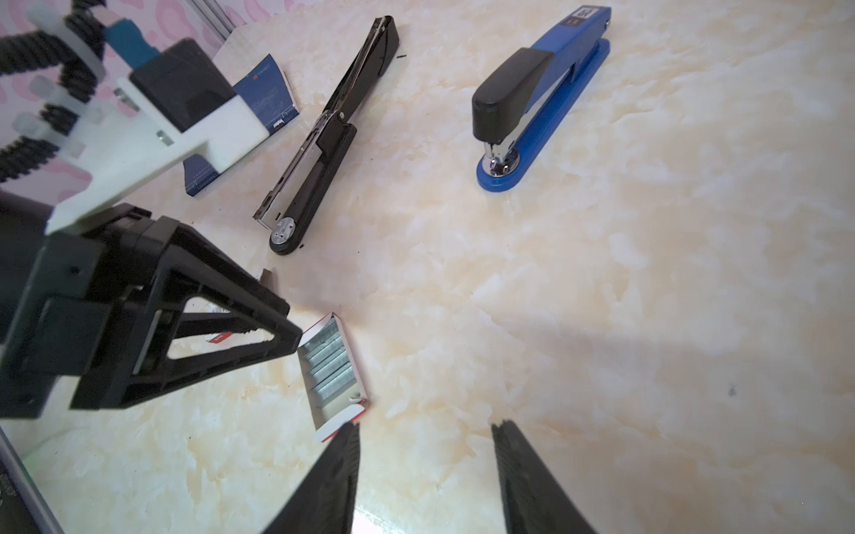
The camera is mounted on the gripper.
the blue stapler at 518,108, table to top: 6.6 cm
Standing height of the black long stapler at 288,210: 3.4 cm
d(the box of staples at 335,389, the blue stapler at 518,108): 22.1 cm
